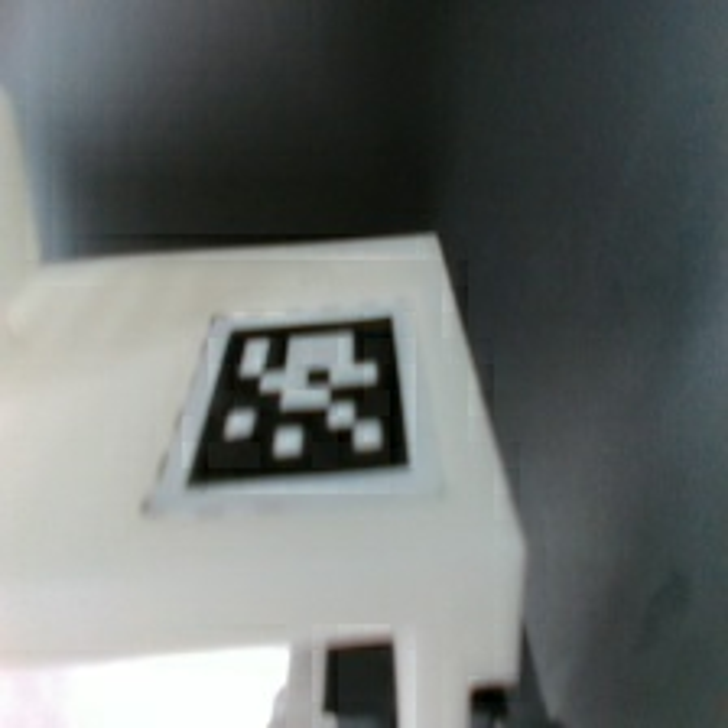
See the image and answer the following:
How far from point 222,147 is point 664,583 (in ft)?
0.356

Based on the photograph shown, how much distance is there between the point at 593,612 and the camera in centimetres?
11.8

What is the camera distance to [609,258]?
0.099 meters

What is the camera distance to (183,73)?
0.321 ft

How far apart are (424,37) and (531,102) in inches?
0.81

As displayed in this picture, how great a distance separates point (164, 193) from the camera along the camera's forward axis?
0.340ft

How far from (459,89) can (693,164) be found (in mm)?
43

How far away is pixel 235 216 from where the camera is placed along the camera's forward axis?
10.4 cm

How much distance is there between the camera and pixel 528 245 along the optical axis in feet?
0.328

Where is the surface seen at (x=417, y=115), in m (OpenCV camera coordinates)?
(0.009, -0.026, 0.096)

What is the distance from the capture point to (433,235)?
100mm

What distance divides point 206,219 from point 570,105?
7.1 centimetres

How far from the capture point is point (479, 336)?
0.105m

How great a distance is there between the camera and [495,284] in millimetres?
102

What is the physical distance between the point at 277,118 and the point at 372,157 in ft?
0.061

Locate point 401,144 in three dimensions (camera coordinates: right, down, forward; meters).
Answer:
(0.006, -0.023, 0.097)

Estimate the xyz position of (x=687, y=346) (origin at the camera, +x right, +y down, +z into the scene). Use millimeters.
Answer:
(63, -1, 102)

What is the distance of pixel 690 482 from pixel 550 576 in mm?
31
